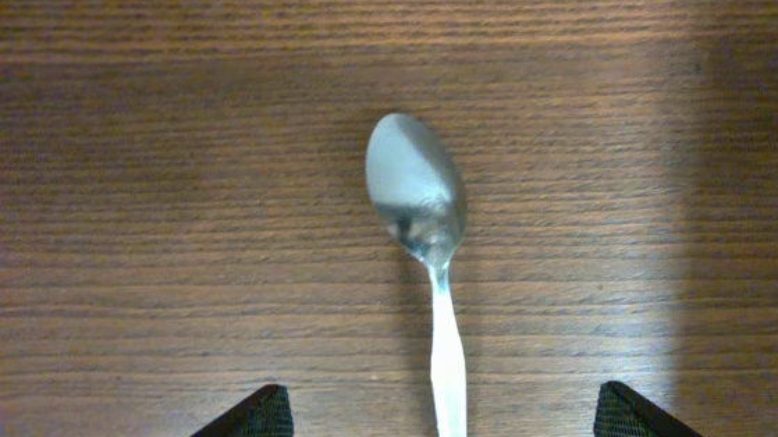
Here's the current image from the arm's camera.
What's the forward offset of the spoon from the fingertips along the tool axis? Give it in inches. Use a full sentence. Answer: Along the tool axis, the spoon sits beyond the tool tip by 1.9 inches.
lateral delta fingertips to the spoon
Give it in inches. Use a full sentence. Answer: The lateral offset of the spoon from the gripper fingertips is 0.3 inches left.
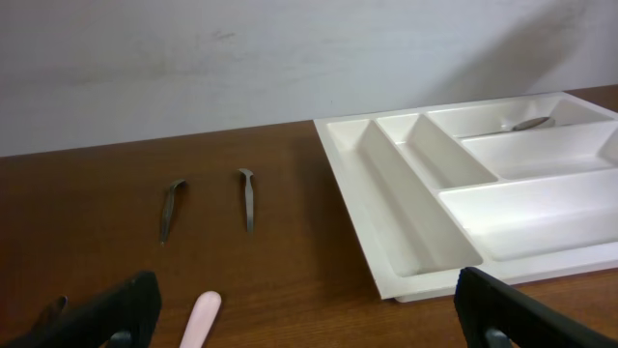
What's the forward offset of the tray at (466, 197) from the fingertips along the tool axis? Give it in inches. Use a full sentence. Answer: Along the tool axis, the tray sits beyond the tool tip by 8.4 inches.
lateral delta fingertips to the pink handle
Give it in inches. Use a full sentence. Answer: The lateral offset of the pink handle from the gripper fingertips is 3.6 inches left.
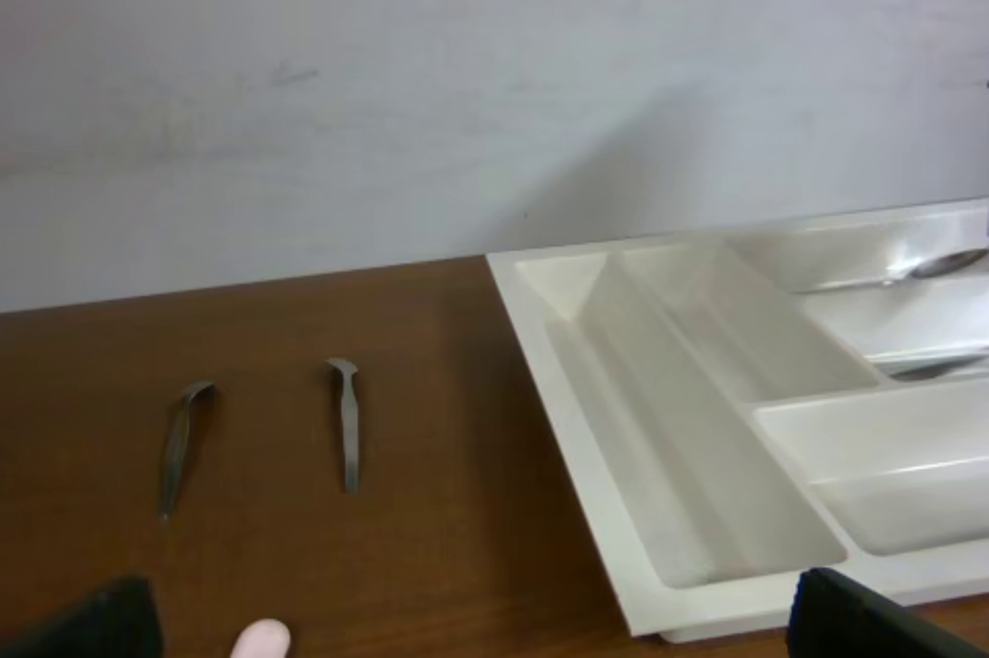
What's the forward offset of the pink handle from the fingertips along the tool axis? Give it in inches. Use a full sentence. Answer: Along the tool axis, the pink handle sits beyond the tool tip by 5.1 inches.
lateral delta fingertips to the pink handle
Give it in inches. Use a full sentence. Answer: The lateral offset of the pink handle from the gripper fingertips is 3.5 inches left.
